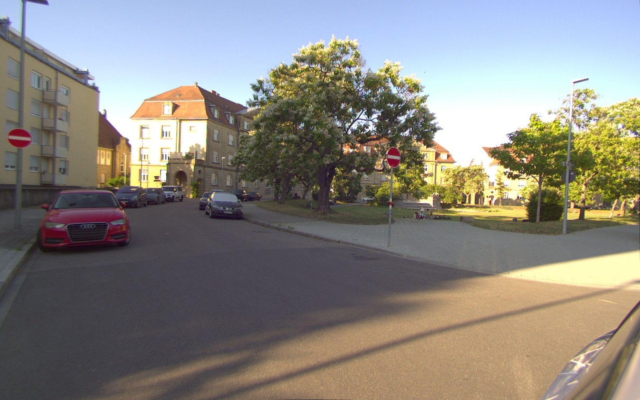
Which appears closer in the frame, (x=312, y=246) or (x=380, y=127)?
(x=312, y=246)

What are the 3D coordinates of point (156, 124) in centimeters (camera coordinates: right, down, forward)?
(-2948, -1275, 6124)

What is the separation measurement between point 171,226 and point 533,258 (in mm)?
12064

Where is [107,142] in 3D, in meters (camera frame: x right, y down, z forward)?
(-43.17, -10.78, 68.65)

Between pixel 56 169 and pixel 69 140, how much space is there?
404 cm

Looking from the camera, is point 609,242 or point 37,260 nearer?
point 37,260

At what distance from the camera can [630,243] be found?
1248 centimetres

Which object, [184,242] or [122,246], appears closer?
[122,246]

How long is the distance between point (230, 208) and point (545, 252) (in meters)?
14.1

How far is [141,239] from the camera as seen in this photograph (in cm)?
961

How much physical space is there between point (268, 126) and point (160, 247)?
1284cm

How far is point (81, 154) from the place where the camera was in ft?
136

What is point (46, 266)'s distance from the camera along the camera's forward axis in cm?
623

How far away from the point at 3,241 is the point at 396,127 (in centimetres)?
1586

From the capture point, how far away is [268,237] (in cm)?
1096

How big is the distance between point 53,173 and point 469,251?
1692 inches

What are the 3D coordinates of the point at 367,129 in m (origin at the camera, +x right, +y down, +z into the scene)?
(3.36, -4.21, 21.59)

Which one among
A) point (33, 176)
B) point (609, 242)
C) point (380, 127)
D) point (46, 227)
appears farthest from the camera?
point (33, 176)

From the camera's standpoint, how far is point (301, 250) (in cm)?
866

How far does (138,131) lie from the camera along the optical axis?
6193cm

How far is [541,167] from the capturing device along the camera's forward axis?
60.0ft

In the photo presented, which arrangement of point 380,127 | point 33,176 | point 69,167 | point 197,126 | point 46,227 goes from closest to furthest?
point 46,227, point 380,127, point 33,176, point 69,167, point 197,126

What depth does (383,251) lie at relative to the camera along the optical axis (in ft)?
30.0
